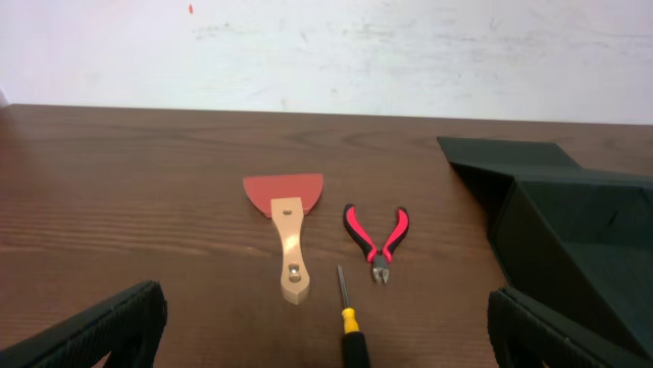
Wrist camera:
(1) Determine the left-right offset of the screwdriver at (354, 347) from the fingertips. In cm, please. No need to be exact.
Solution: right: 2 cm
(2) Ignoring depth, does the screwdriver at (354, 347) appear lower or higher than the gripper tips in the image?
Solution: lower
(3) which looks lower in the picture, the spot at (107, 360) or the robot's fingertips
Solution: the spot at (107, 360)
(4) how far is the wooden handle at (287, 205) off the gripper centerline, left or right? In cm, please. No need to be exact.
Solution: left: 5 cm
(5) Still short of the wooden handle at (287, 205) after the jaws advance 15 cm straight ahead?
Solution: yes
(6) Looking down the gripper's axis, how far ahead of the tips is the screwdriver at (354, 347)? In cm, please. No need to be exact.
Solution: 9 cm
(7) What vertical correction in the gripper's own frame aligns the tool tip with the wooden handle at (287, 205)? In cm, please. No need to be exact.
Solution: down: 11 cm
